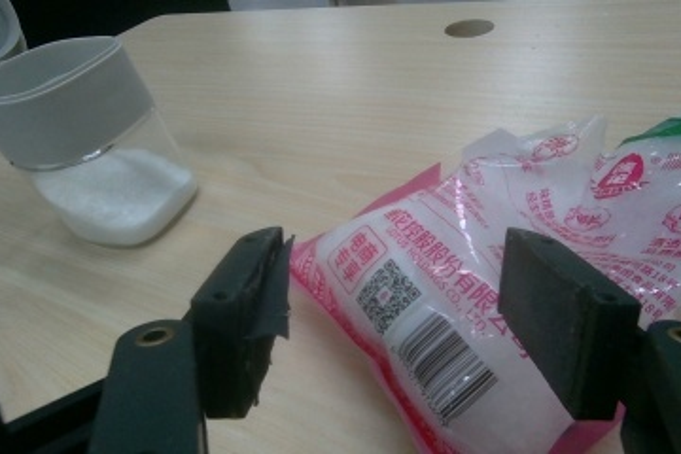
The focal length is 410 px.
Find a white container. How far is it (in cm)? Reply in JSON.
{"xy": [59, 104], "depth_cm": 19.2}
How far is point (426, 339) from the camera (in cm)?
12.8
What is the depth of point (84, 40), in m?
0.234
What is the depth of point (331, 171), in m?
0.282
